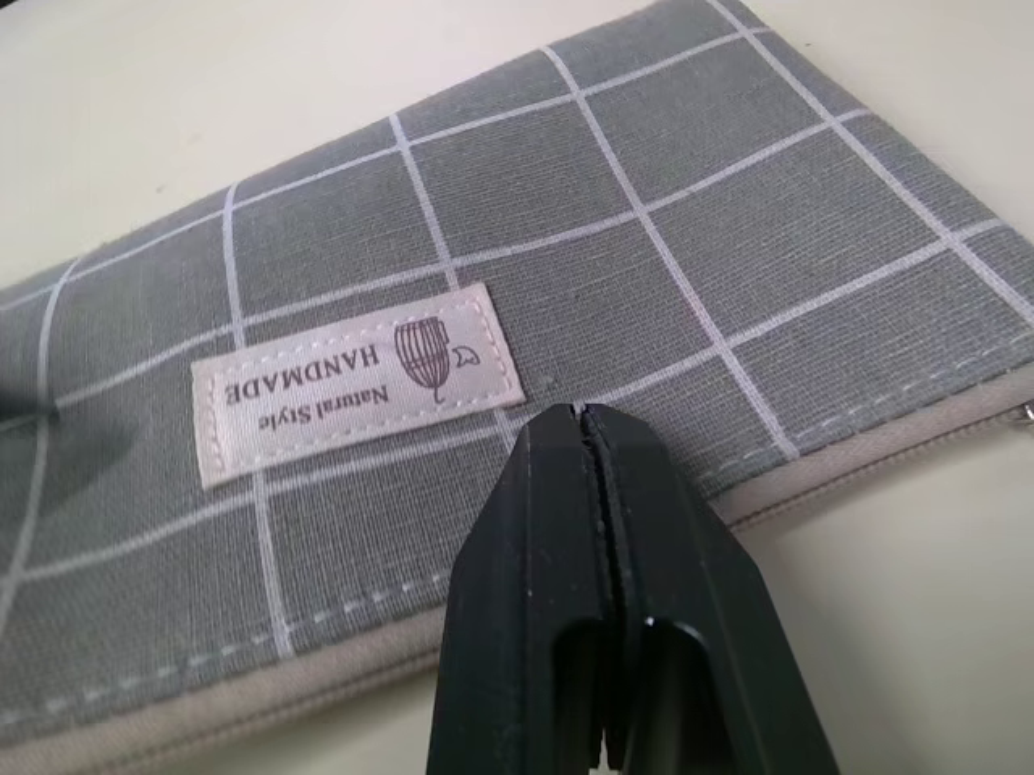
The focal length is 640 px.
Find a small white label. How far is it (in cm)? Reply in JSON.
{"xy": [428, 362], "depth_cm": 11.0}
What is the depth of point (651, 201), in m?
0.120
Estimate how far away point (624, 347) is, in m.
0.106
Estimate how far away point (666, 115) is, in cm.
13.0
